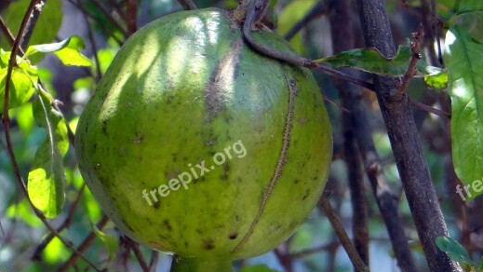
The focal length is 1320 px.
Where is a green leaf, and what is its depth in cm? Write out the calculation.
Pixel: (475, 106)
Endpoints: (465, 32), (478, 194)
Size in the image = sqrt((478 - 465)^2 + (194 - 32)^2) = 163 px
True size ≈ 4.9 cm
Depth = focal length * true size / size in the image = 1320 * 4.9 / 163 = 39.7 cm
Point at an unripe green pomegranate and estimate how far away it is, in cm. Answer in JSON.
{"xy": [204, 151], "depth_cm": 36.6}
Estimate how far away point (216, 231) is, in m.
0.38
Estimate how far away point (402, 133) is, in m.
0.40
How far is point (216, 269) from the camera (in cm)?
40.7
